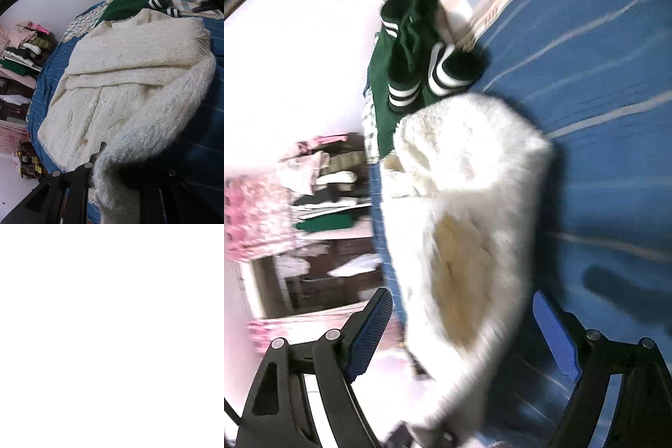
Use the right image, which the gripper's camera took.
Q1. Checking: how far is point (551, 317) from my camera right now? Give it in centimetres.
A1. ~8.1 centimetres

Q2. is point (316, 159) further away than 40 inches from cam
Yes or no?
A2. yes

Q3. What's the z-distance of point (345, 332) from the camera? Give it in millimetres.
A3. ~71 millimetres

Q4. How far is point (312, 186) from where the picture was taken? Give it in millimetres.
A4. ~1557 millimetres

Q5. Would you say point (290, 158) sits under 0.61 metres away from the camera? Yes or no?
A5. no

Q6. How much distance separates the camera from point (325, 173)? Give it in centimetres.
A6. ~156.4 centimetres

